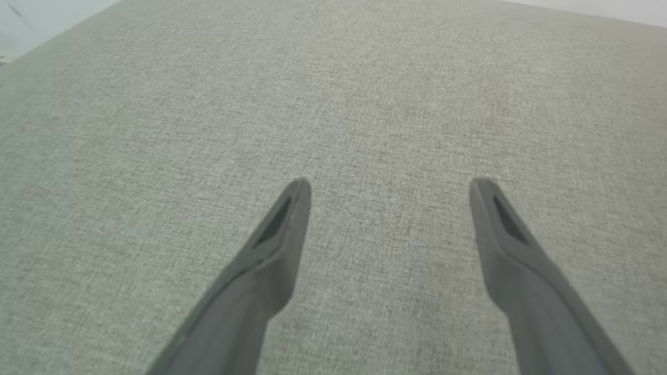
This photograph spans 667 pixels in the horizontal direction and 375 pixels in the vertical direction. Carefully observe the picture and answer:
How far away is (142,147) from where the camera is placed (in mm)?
216

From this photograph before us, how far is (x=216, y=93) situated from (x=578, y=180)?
206 millimetres

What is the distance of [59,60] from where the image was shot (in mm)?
288

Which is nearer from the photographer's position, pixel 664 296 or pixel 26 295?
pixel 664 296

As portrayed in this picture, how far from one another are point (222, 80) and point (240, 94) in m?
0.02

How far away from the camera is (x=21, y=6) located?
2.351ft

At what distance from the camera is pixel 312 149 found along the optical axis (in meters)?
0.20

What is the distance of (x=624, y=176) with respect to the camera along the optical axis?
182 mm

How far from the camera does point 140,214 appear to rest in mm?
189

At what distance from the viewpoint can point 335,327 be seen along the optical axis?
151mm

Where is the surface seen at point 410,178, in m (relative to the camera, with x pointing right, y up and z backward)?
(0.037, 0.004, -0.189)

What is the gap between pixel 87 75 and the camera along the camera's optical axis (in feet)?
0.88

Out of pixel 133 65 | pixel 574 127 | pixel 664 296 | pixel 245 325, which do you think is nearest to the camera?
pixel 245 325

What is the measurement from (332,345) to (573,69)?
242 millimetres

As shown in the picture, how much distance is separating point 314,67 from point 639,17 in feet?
1.66

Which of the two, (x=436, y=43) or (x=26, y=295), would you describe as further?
(x=436, y=43)

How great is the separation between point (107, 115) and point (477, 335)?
224mm

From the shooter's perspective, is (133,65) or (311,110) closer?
(311,110)

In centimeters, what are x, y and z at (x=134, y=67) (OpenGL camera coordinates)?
(-12.8, 7.8, -27.1)

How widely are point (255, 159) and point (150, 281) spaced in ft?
0.23

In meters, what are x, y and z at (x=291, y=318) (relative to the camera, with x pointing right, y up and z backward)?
(-0.015, -0.050, -0.155)

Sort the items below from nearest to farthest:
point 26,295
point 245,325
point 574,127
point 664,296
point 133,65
1. point 245,325
2. point 664,296
3. point 26,295
4. point 574,127
5. point 133,65

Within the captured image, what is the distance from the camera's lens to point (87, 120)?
235 mm
